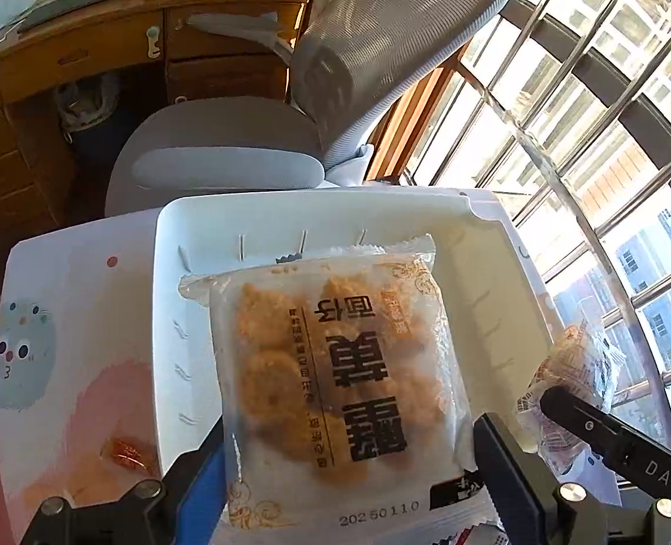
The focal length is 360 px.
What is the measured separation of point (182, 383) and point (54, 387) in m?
0.138

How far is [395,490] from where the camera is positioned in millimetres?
93

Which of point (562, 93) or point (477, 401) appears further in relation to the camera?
point (562, 93)

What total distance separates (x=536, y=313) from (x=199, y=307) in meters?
0.306

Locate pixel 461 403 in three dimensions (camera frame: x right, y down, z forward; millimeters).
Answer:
(40, 40, 103)

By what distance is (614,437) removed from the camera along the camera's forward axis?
0.368 ft

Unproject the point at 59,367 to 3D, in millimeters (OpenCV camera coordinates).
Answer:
(-260, 76, 257)

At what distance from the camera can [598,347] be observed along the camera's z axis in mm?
162

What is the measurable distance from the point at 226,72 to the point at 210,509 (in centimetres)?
99.3

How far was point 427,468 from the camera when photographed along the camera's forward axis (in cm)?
9.4

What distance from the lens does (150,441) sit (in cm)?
24.7

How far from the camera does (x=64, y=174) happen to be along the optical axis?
3.472 ft

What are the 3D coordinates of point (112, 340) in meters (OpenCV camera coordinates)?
(-0.206, 0.055, 0.284)

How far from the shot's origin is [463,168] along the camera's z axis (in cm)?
72.5

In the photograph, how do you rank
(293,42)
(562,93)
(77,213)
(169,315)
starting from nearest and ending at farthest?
(169,315) < (562,93) < (293,42) < (77,213)

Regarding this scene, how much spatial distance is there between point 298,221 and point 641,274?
454 millimetres

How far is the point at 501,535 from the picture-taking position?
0.191 m

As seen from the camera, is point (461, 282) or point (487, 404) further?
point (461, 282)

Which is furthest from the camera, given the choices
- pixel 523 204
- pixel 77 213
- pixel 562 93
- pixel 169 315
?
pixel 77 213

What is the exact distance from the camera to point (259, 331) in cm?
10.7

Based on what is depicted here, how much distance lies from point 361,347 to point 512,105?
644 mm

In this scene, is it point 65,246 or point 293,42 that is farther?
point 293,42

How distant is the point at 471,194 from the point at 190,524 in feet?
1.691
